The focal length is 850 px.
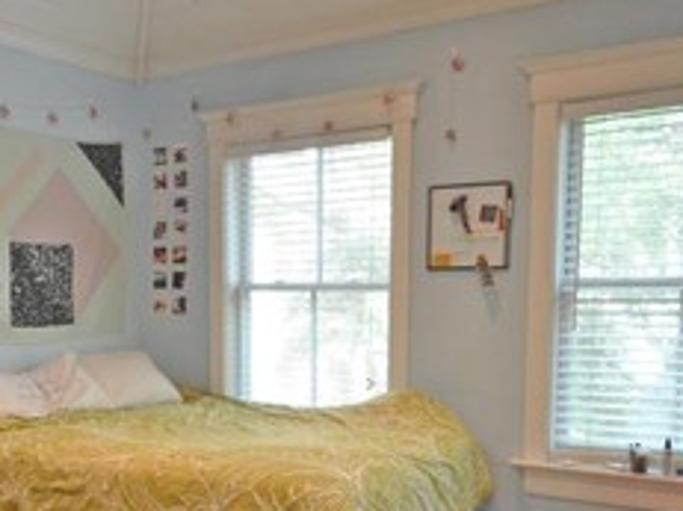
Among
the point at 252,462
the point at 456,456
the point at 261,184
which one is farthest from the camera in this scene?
the point at 261,184

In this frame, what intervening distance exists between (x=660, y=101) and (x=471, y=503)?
165 cm

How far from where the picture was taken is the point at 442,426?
11.9 ft

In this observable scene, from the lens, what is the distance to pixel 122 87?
4535 mm

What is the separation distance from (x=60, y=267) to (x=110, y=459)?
153 centimetres

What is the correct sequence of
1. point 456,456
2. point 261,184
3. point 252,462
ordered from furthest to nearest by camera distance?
point 261,184 → point 456,456 → point 252,462

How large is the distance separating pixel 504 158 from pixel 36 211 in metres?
2.11

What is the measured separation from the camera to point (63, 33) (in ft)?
13.4

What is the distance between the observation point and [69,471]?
282 centimetres

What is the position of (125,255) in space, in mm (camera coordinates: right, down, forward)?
(-1174, 3, 4456)

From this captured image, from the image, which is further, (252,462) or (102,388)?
(102,388)

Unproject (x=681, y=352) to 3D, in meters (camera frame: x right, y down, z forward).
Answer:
(1.23, 0.40, 3.49)

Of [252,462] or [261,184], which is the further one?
[261,184]

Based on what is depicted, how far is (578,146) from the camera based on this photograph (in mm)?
3684

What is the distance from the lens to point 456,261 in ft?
12.5

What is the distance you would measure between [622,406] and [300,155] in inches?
71.3

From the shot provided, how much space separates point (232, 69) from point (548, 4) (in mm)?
1497

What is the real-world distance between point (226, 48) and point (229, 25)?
0.55 ft

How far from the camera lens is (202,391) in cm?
429

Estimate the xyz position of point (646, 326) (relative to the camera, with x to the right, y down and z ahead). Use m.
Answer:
(1.12, 0.30, 3.54)

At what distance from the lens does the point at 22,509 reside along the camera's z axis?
2893mm

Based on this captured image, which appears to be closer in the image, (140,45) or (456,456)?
(456,456)

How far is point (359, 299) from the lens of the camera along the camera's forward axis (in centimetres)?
406
